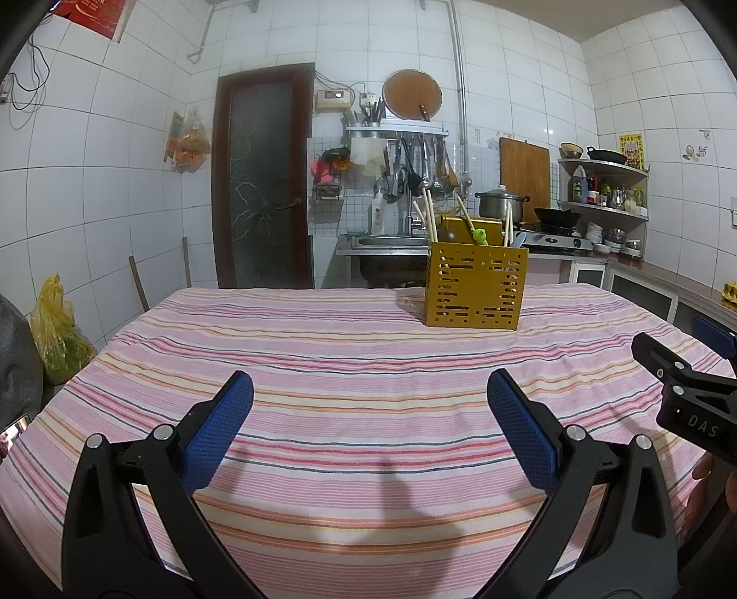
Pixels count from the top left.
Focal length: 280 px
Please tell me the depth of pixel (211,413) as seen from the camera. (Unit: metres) Somewhere near 0.072 metres.
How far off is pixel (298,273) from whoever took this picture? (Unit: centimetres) It's 173.4 centimetres away.
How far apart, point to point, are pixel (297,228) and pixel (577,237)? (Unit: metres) About 1.692 metres, straight-line.
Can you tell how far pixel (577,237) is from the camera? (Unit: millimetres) Roughly 1317 millimetres.
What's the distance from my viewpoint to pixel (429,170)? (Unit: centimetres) Approximately 151.8 centimetres.
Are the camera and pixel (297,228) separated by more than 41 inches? yes
